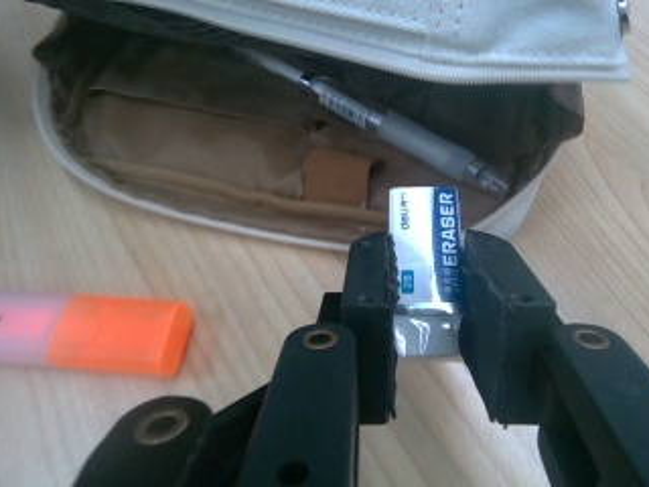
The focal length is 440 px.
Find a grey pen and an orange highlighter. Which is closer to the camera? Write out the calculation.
Grey pen: at (400, 130), depth ≈ 16.6 cm
Orange highlighter: at (104, 333), depth ≈ 14.1 cm
Depths: 14.1 < 16.6
Answer: orange highlighter
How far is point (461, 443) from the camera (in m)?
0.13
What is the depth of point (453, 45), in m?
0.11
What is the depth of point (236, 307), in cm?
15.9
